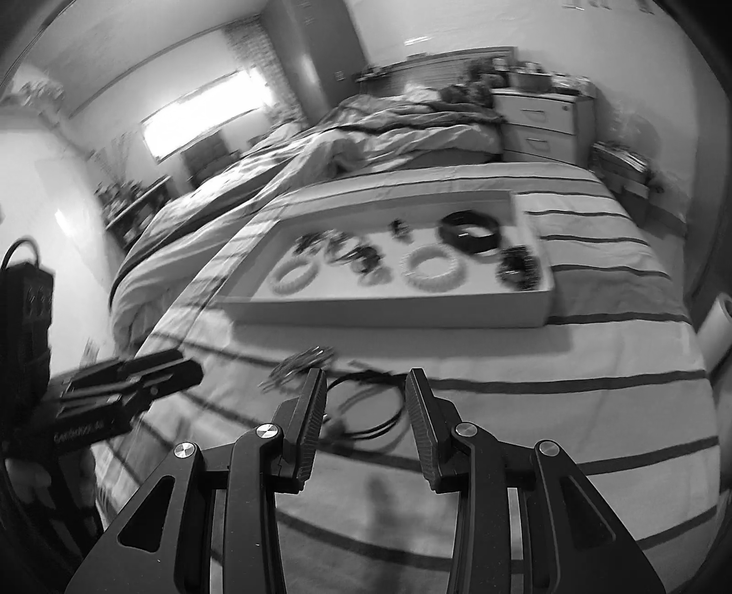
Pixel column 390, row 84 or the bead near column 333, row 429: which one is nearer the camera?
The bead near column 333, row 429
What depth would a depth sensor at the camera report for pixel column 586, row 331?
Around 14.6 cm
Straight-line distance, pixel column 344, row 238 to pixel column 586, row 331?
Around 25.7 cm
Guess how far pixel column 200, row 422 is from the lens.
Around 18.5 cm
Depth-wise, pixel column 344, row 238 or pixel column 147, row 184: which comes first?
Pixel column 344, row 238
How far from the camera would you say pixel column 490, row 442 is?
Around 7.0 cm
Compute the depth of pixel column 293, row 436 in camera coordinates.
Around 7.8 cm
